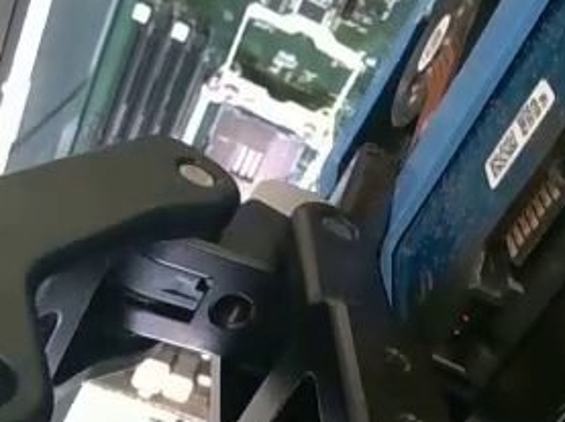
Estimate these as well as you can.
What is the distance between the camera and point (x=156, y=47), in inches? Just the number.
17.8
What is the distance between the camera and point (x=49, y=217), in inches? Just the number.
3.5
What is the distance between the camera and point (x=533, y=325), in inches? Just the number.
3.6
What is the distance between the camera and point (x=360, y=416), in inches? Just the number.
3.0
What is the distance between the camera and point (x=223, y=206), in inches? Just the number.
4.1
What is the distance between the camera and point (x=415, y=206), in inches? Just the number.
4.7
